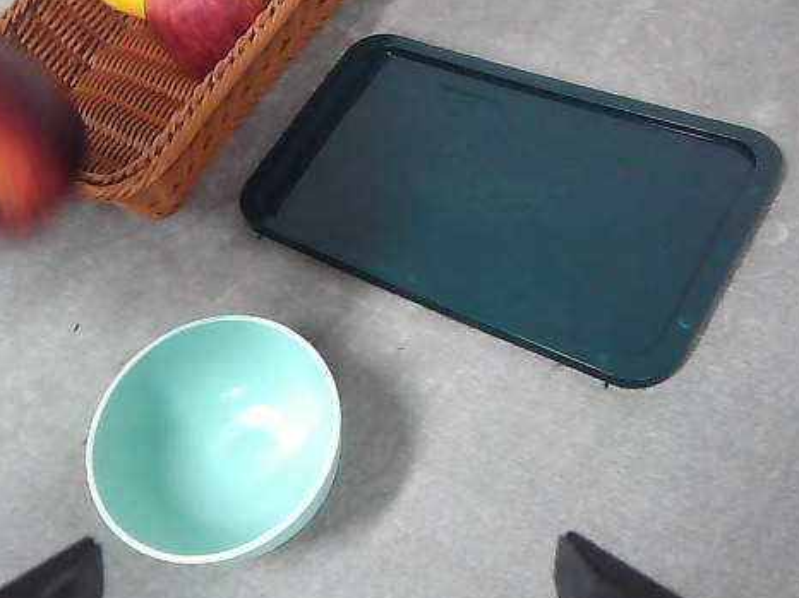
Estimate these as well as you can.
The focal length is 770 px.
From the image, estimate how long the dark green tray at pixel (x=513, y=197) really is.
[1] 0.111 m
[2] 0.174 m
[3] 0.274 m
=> 3
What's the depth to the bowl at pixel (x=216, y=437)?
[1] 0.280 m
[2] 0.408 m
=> 2
